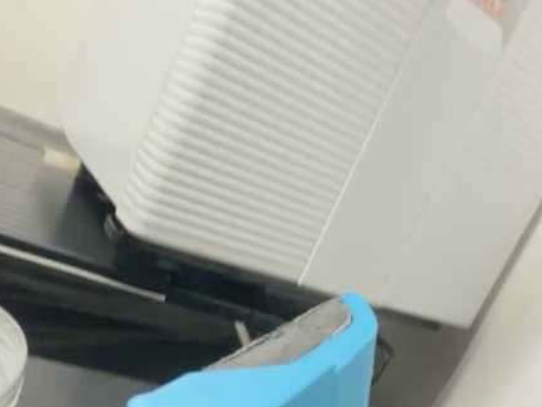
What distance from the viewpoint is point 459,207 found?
0.421 meters

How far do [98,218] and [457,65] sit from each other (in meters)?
0.318

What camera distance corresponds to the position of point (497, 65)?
1.295 ft

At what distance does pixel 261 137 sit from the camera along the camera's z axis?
0.349 metres

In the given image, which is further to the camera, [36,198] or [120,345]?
[120,345]

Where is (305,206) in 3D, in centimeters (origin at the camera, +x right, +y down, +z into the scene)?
(2.3, 0.2, 37.5)

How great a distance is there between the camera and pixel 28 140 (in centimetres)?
70.0

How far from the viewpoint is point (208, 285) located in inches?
17.33

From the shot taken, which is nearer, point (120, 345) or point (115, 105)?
point (115, 105)

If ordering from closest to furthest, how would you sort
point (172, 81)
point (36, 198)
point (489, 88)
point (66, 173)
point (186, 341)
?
1. point (172, 81)
2. point (489, 88)
3. point (36, 198)
4. point (66, 173)
5. point (186, 341)

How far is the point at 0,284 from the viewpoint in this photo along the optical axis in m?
0.668

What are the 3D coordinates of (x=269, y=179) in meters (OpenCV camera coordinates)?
(-0.001, -0.015, 0.360)

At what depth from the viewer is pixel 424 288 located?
437mm

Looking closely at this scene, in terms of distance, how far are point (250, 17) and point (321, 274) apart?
0.574 ft

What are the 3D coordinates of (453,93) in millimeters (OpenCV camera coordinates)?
(123, -73, 388)

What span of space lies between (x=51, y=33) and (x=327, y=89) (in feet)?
2.161

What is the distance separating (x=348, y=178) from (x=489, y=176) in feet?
0.388

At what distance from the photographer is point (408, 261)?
1.382 ft

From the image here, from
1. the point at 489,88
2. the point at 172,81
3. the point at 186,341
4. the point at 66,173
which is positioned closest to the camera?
the point at 172,81

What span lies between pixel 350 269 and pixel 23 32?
0.691 meters

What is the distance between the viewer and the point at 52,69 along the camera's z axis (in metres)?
0.889

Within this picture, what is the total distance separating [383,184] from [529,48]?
13.9 centimetres
